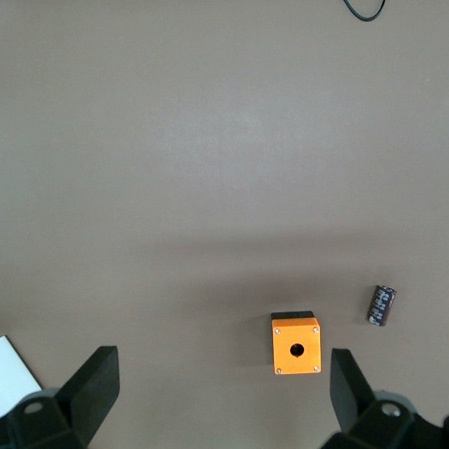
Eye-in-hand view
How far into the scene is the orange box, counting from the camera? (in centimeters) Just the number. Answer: 56
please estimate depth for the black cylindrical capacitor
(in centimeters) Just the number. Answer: 59
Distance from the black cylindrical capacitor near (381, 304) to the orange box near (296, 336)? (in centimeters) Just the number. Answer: 15
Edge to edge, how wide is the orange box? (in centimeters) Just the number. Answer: 7
